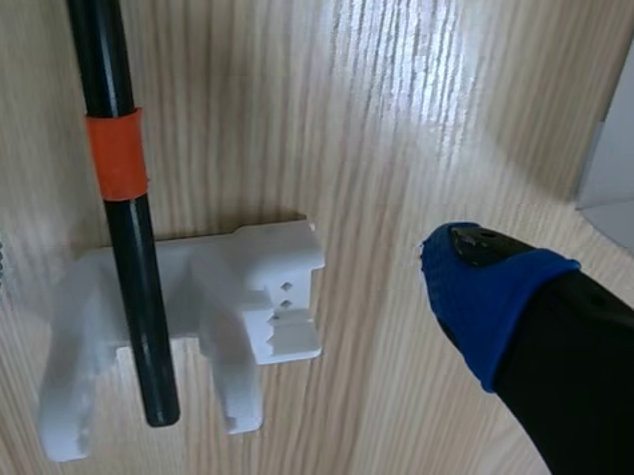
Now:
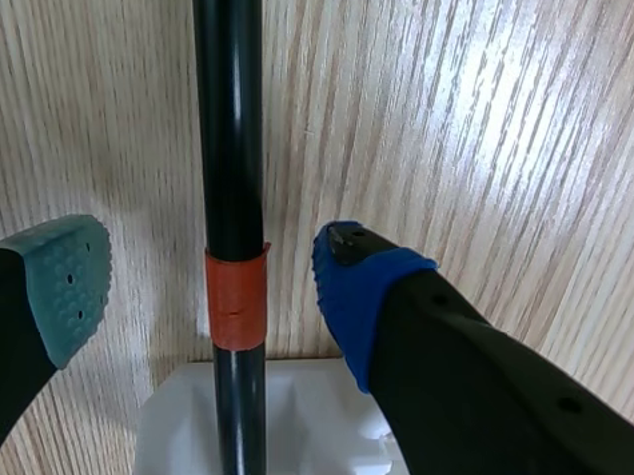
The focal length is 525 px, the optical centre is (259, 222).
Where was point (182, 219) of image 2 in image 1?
[72, 110]
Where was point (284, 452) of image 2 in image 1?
[185, 316]
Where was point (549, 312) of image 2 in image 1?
[402, 180]
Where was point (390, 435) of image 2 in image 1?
[272, 287]
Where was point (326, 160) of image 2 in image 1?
[190, 47]
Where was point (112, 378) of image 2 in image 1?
[29, 270]
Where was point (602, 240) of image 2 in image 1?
[433, 110]
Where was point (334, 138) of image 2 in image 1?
[194, 26]
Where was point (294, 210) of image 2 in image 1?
[170, 95]
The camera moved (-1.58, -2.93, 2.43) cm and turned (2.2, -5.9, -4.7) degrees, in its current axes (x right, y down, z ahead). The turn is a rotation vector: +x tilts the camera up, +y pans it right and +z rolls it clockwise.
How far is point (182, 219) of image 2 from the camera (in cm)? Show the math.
Same point in image 1: (72, 110)
Lens distortion: small
Without the rotation = (72, 110) rotated by (-2.2, 5.9, 4.7) degrees = (141, 122)
Disparity in y = 122 - 219 = -97 px
Pixels from centre = 122 - 222 = -100 px
Depth = (focal length · move down - pixels from centre · move ahead) / disparity = (525 · (-2.93) - (-100) · 2.43) / (-97) = (-1538.25 - (-243)) / (-97) = -1295.25 / (-97) = 13.4 cm
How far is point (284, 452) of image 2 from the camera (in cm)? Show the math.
Same point in image 1: (185, 316)
Lens distortion: small
Without the rotation = (185, 316) rotated by (-2.2, 5.9, 4.7) degrees = (231, 332)
Disparity in y = 332 - 452 = -120 px
Pixels from centre = 332 - 222 = 110 px
Depth = (focal length · move down - pixels from centre · move ahead) / disparity = (525 · (-2.93) - 110 · 2.43) / (-120) = (-1538.25 - 267.3) / (-120) = -1805.55 / (-120) = 15.0 cm
